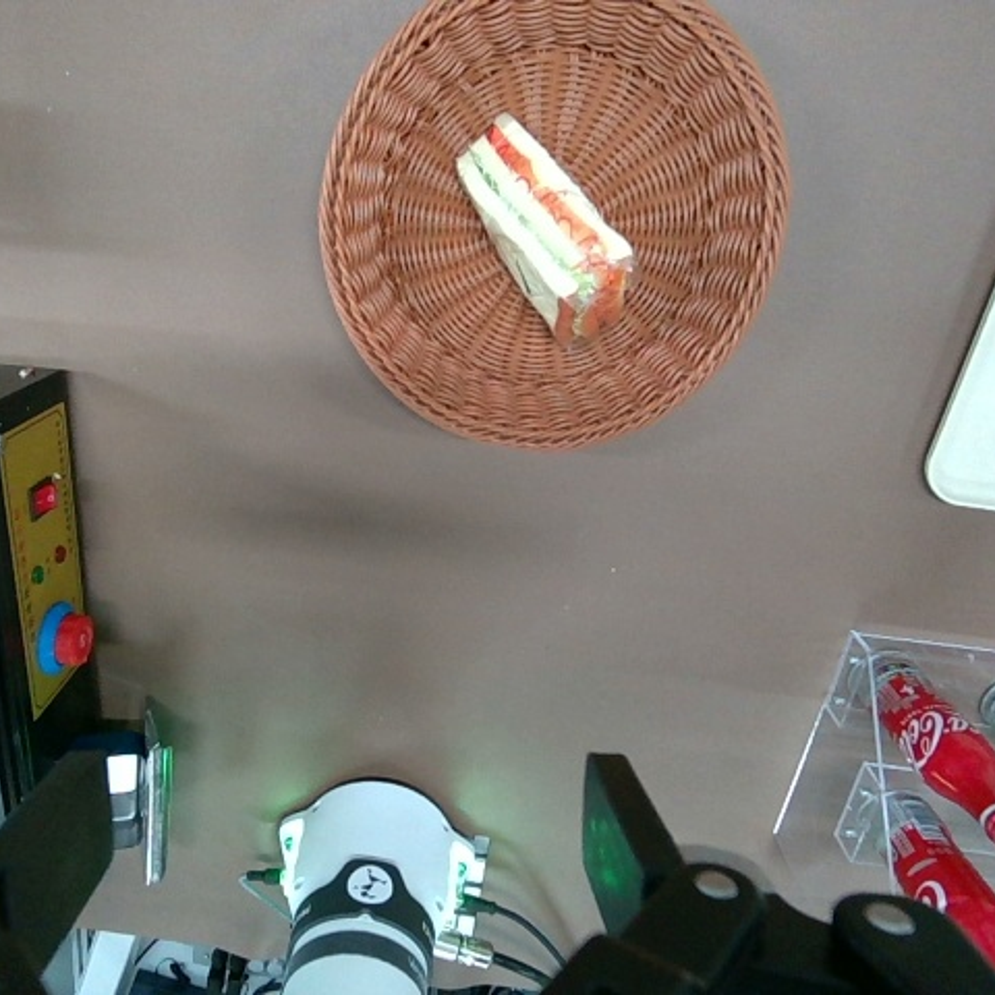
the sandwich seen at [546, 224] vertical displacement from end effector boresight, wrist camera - up by 16.3 centimetres
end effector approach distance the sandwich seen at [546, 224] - 33.0 centimetres
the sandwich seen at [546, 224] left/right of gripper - right
